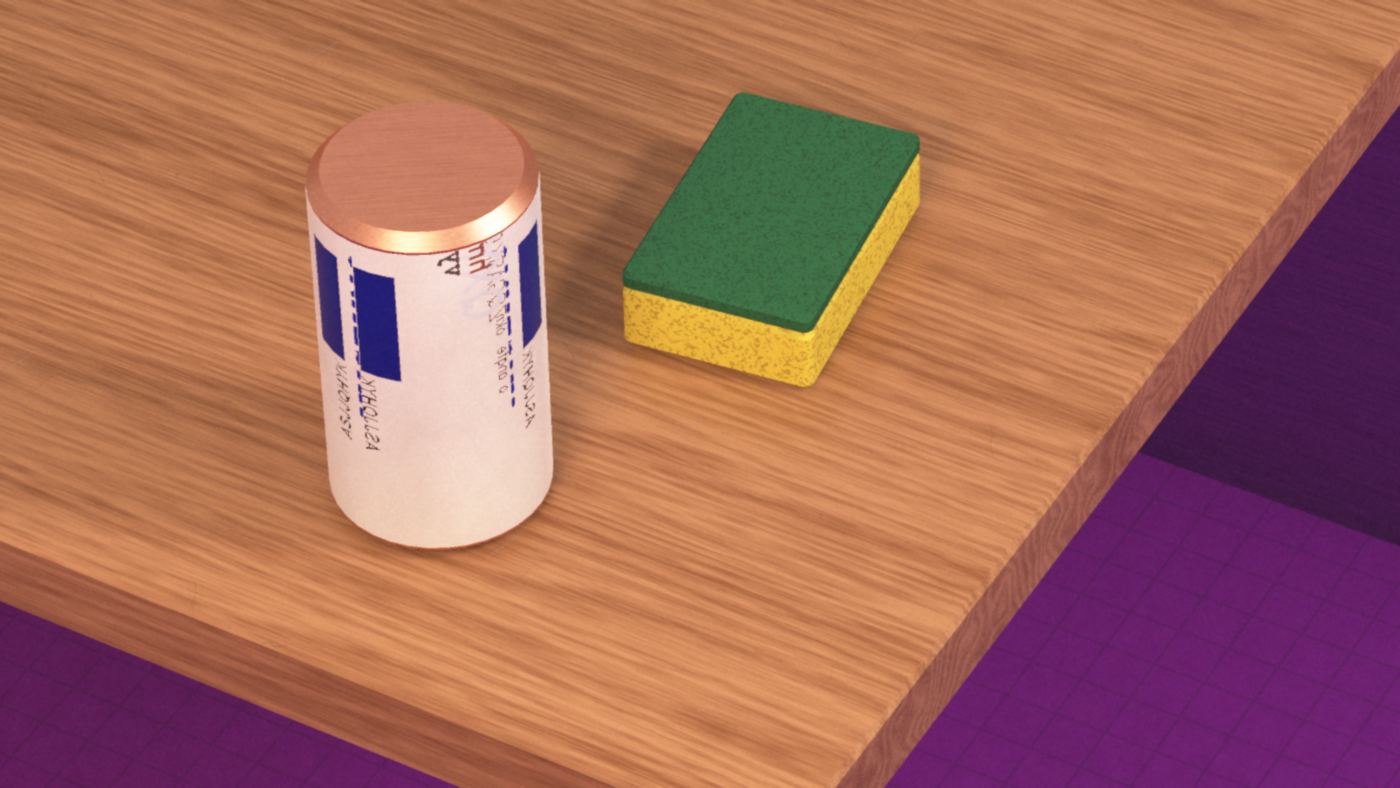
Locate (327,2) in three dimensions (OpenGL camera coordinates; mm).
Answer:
(-121, 127, -1902)

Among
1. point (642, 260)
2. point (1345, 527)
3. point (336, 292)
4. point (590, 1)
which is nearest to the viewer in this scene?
point (336, 292)

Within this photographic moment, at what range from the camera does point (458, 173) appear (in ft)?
5.396

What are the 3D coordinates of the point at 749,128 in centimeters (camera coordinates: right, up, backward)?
(1.5, 8.2, -180.5)

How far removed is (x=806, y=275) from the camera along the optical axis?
1753mm

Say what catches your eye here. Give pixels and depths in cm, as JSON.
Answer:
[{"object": "can", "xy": [431, 324], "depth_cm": 164.3}]

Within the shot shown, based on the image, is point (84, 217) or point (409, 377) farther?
point (84, 217)

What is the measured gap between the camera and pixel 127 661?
254.2 cm

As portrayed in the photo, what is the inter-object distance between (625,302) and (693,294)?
0.98 inches

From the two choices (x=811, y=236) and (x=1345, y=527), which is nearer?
(x=811, y=236)

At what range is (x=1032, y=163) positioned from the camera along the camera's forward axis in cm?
183.4

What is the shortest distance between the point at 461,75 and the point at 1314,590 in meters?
0.794

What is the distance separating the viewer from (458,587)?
1.696m

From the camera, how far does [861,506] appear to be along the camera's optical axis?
5.638 feet

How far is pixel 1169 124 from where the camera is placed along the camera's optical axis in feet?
6.062

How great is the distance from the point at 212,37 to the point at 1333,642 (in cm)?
81.0

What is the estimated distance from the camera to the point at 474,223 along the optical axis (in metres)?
1.629

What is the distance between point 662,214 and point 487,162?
13.6 centimetres
